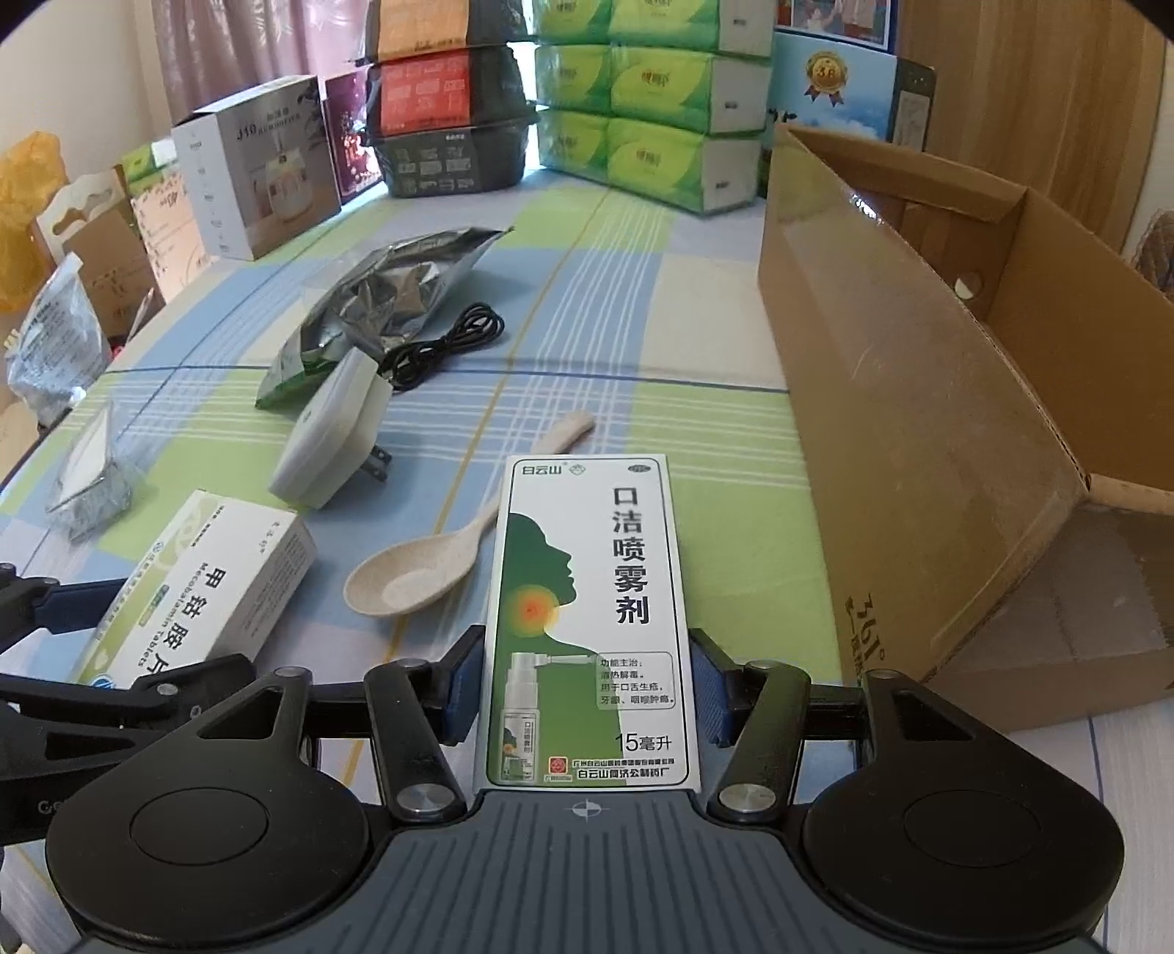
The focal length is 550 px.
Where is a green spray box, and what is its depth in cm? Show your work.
Location: (588, 677)
Endpoints: (487, 621), (685, 623)
Size in pixels = √((685 - 487)² + (623 - 621)²) = 198 px
True size ≈ 4.9 cm
Depth = focal length · true size / size in pixels = 550 · 4.9 / 198 = 13.6 cm
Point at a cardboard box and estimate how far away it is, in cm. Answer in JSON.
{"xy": [254, 153], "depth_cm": 39.7}
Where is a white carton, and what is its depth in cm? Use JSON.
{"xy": [218, 577], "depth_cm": 17.4}
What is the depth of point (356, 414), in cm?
21.6
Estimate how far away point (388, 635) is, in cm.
19.9
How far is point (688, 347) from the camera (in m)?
0.32
